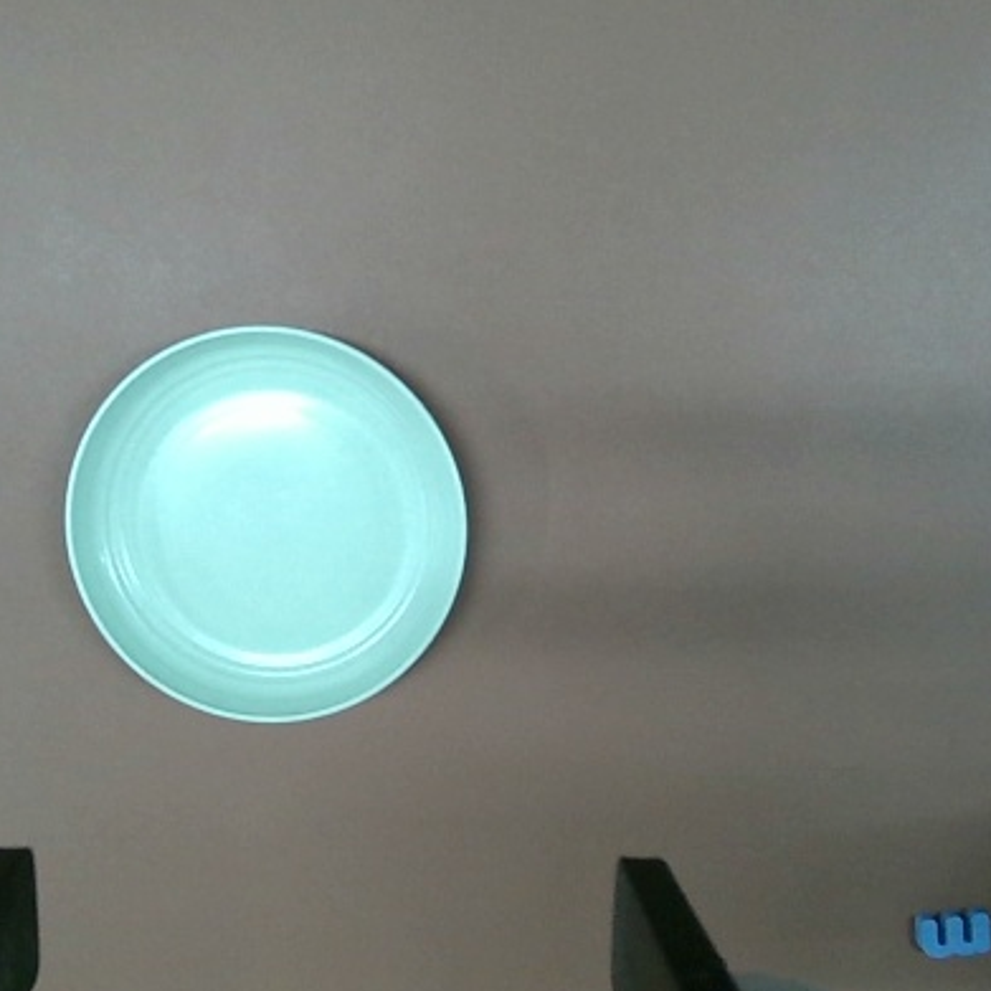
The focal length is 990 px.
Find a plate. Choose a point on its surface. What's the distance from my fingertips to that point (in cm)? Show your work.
Where the fingertips would meet: at (328, 904), depth ≈ 16.4 cm
Plate: at (267, 503), depth ≈ 50.5 cm
Forward = object depth − fingertip depth = 50.5 − 16.4 = 34.1 cm
Right of the fingertips ≈ -5.3 cm
Down from the fingertips ≈ -7.7 cm
Total distance = √(forward² + right² + down²) = √(34.1² + (-5.3)² + (-7.7)²) = 35.4 cm
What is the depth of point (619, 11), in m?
0.461
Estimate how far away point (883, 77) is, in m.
0.462
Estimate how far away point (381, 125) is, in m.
0.474
